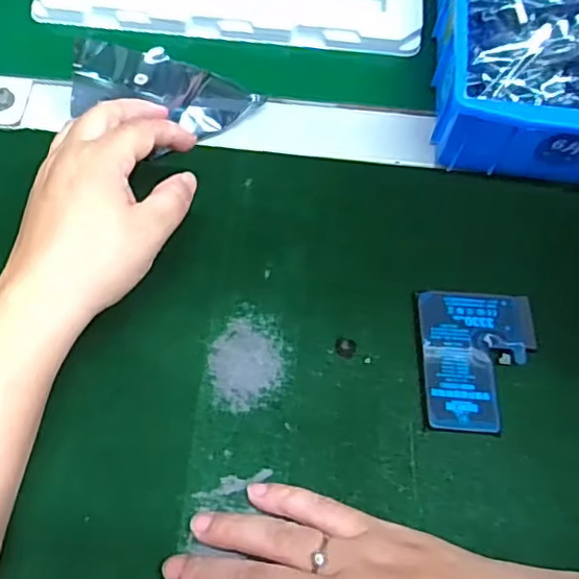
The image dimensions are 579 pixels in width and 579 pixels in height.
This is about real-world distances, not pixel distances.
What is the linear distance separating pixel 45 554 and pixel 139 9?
1.163 ft

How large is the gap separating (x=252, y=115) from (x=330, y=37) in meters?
0.090

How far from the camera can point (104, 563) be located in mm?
290

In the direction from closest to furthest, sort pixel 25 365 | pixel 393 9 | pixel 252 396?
pixel 25 365 → pixel 252 396 → pixel 393 9

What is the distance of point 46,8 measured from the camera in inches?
17.03

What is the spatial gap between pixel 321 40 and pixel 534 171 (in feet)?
0.553

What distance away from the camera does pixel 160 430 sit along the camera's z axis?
32.0 centimetres

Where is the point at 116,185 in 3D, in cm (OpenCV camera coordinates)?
(-8.1, -4.8, 28.4)

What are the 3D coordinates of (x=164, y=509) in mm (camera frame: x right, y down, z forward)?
(-61, 105, 303)

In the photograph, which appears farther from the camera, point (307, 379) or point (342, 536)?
point (307, 379)

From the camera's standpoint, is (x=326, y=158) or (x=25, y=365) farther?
(x=326, y=158)

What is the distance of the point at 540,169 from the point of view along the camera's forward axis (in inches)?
15.73

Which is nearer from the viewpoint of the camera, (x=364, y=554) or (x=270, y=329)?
(x=364, y=554)

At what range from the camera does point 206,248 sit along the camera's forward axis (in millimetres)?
363

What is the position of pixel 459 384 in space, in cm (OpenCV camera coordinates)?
(8.5, 4.8, 34.2)

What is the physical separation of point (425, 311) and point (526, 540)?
118 millimetres

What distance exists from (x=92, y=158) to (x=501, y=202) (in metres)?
0.246

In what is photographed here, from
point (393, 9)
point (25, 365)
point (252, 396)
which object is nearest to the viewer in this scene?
point (25, 365)

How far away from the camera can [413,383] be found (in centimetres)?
34.4

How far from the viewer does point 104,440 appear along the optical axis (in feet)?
1.031

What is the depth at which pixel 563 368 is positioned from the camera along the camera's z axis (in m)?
0.355

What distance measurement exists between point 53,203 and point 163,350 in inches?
4.02

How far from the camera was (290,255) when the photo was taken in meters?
0.369
